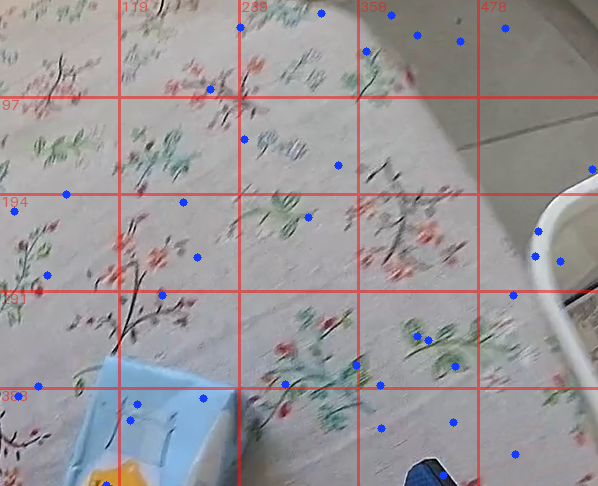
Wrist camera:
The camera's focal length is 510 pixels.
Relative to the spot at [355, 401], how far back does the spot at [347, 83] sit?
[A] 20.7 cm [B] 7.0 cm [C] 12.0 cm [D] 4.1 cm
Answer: B
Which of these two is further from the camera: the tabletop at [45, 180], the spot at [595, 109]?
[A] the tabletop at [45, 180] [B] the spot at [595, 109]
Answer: B
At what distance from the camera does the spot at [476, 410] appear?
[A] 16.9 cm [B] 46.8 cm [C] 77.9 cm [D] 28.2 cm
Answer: A
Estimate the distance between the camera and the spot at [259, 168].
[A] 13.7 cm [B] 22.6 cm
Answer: B
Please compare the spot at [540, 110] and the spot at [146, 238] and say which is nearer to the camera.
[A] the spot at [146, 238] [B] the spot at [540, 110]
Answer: A
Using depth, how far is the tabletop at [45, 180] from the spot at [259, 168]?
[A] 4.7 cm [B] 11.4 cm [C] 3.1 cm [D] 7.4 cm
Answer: B
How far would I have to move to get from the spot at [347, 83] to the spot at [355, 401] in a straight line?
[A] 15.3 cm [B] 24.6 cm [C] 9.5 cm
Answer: A
